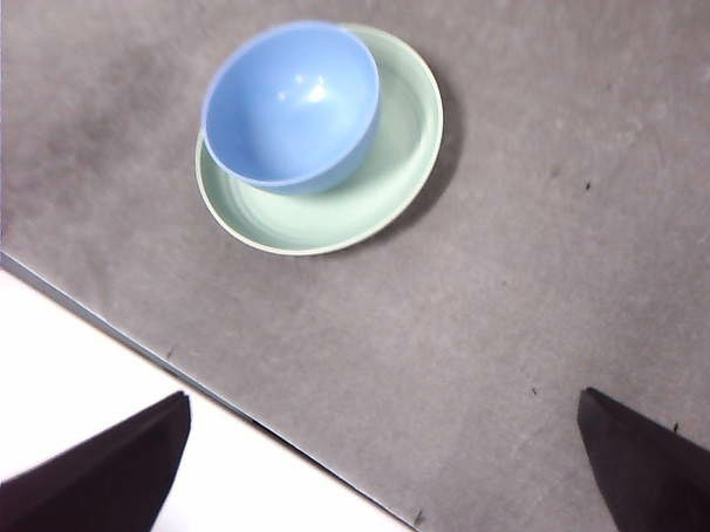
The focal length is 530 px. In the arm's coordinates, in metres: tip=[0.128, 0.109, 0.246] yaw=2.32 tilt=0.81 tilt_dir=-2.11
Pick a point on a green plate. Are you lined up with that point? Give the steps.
Green plate: pixel (319, 223)
Where the gripper would land if lowered straight down: (486, 468)
Offset right in the image ≈ -0.113 m
Offset up in the image ≈ 0.176 m
Image right, in the arm's axes = (cos(yaw), sin(yaw)) = (cos(2.32), sin(2.32)) = (-0.681, 0.732)
Image up, in the arm's axes = (-sin(yaw), cos(yaw)) = (-0.732, -0.681)
Move = offset right × image right + offset up × image up = -0.113 × (-0.681, 0.732) + 0.176 × (-0.732, -0.681) = (-0.052, -0.203) m
New position = tip + move = (0.128, 0.109) + (-0.052, -0.203) = (0.076, -0.094) m
Distance to move = √((-0.052)² + (-0.203)²) = 0.210 m
Lined up (within 0.02 m)? 0.210 ≥ 0.02, so no
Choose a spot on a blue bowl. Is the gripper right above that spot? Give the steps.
Blue bowl: pixel (289, 106)
Where the gripper would land if lowered straight down: (486, 468)
Offset right in the image ≈ -0.137 m
Offset up in the image ≈ 0.276 m
Image right, in the arm's axes = (cos(yaw), sin(yaw)) = (cos(2.32), sin(2.32)) = (-0.681, 0.732)
Image up, in the arm's axes = (-sin(yaw), cos(yaw)) = (-0.732, -0.681)
Move = offset right × image right + offset up × image up = -0.137 × (-0.681, 0.732) + 0.276 × (-0.732, -0.681) = (-0.109, -0.288) m
New position = tip + move = (0.128, 0.109) + (-0.109, -0.288) = (0.019, -0.179) m
Distance to move = √((-0.109)² + (-0.288)²) = 0.308 m
Lined up (within 0.02 m)? 0.308 ≥ 0.02, so no
